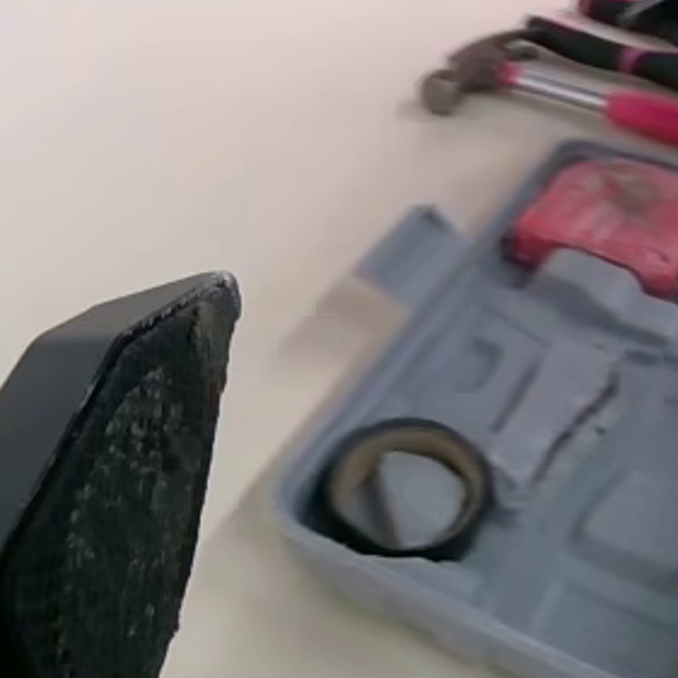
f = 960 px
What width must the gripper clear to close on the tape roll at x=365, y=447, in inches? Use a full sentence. A grasp on the tape roll at x=365, y=447 requires a jaw opening of about 1.7 inches.
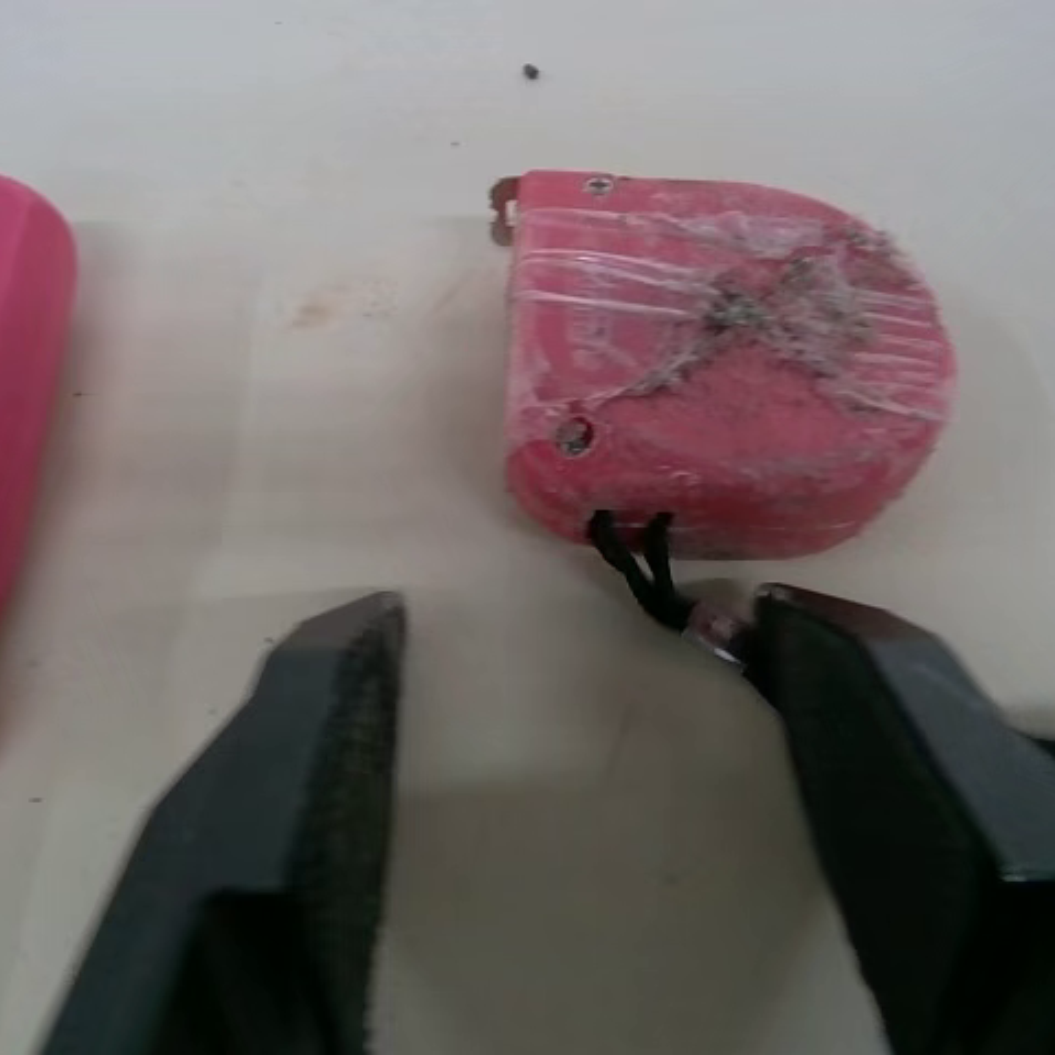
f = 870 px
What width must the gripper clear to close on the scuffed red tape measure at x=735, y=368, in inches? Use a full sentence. A grasp on the scuffed red tape measure at x=735, y=368 requires a jaw opening of about 2.1 inches.
